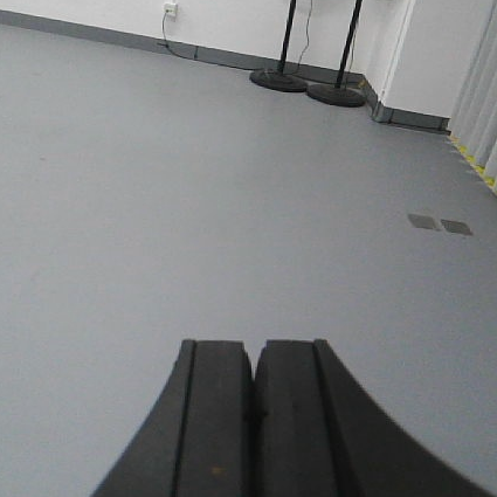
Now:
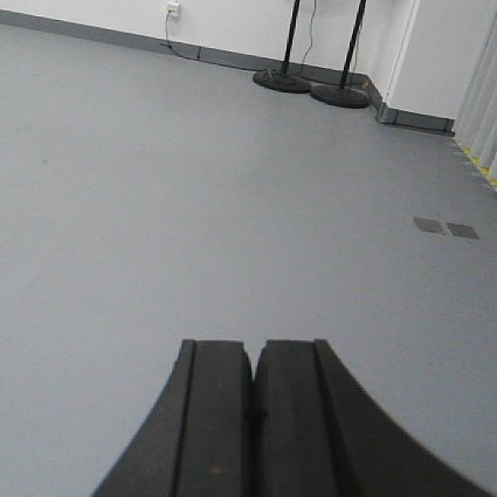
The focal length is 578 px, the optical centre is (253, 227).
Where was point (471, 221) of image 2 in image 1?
[465, 218]
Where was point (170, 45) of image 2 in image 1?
[167, 44]
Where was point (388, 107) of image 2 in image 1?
[384, 105]
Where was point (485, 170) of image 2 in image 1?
[480, 167]
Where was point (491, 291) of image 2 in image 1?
[484, 286]
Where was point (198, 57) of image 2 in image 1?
[195, 57]
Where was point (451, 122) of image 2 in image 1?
[447, 120]
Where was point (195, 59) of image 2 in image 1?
[193, 58]
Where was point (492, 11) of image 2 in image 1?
[487, 10]
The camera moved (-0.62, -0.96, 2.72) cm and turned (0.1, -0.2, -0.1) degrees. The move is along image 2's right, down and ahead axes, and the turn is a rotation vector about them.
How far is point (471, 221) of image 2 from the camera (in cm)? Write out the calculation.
In image 1: (465, 218)
Lens distortion: small
Corrected for the turn = (465, 218) rotated by (-0.1, 0.2, 0.1) degrees = (467, 219)
Disparity in x = 467 − 471 = -4 px, too small to triangulate
Depth ≈ 244.4 cm
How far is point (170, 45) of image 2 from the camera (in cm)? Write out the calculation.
In image 1: (167, 44)
Lens distortion: small
Corrected for the turn = (167, 44) rotated by (-0.1, 0.2, 0.1) degrees = (169, 45)
Disparity in x = 169 − 170 = -1 px, too small to triangulate
Depth ≈ 405.1 cm
